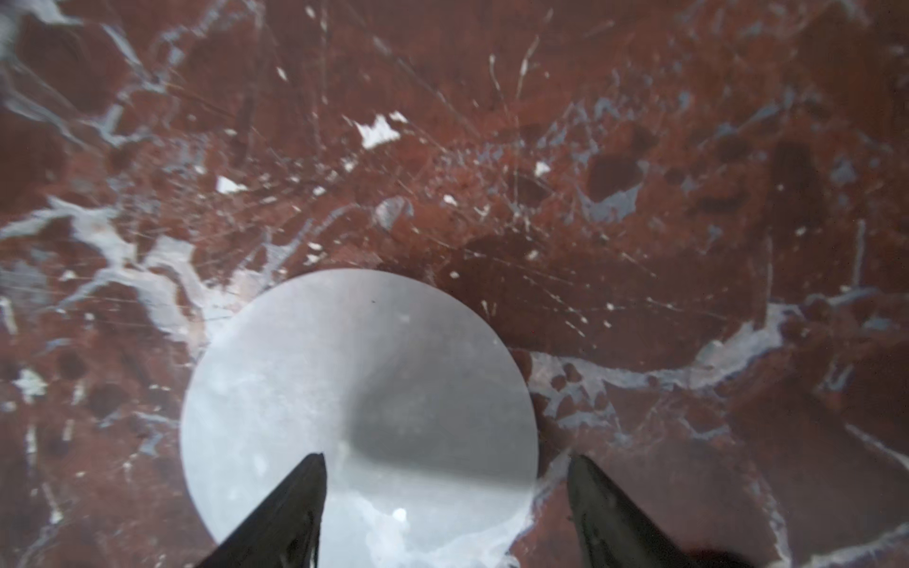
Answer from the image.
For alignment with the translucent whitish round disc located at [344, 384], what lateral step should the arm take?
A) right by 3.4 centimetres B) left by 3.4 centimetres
B) left by 3.4 centimetres
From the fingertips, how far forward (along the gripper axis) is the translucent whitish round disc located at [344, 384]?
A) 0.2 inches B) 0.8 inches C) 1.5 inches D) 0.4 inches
B) 0.8 inches
